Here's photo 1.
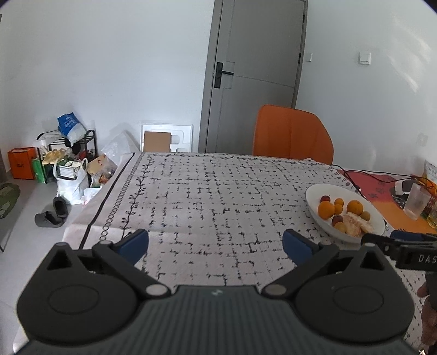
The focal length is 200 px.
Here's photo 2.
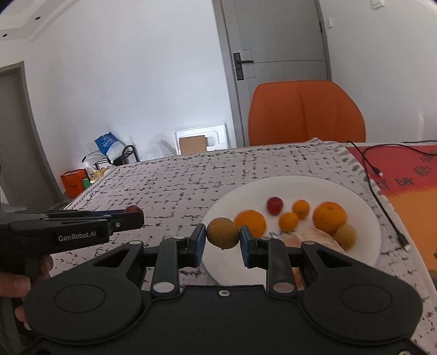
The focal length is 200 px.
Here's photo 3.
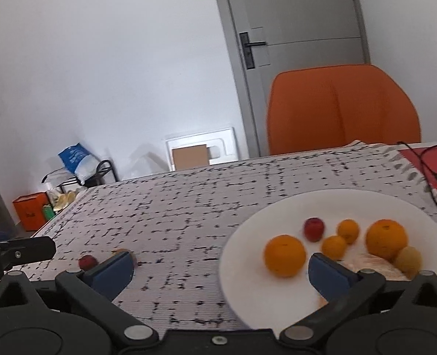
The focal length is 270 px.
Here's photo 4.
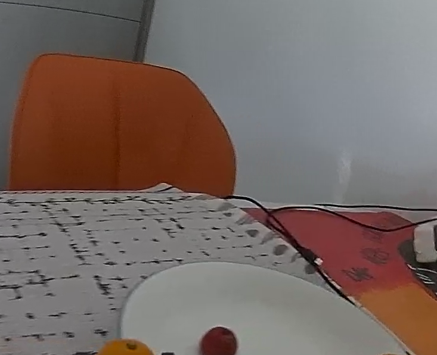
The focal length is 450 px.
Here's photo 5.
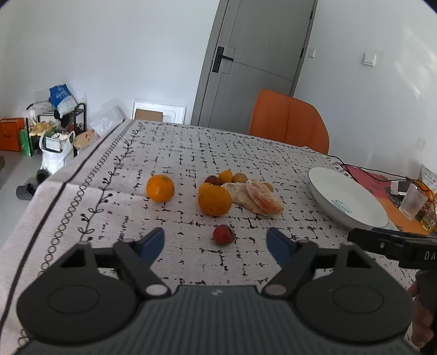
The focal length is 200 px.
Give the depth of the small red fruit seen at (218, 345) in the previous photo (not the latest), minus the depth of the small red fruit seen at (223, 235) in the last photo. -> 0.05 metres
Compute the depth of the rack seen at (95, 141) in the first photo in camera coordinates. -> 1.68 metres
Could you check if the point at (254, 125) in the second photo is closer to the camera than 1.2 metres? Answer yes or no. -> yes
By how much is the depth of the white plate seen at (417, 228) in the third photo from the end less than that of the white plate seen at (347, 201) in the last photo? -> 0.18 metres
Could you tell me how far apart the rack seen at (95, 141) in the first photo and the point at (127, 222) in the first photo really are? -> 1.75 metres
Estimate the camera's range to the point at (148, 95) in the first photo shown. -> 1.58 metres
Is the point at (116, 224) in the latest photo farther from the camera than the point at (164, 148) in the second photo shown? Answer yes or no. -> no
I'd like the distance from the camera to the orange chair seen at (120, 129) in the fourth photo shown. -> 0.84 metres
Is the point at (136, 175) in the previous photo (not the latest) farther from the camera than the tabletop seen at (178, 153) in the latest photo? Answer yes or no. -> yes
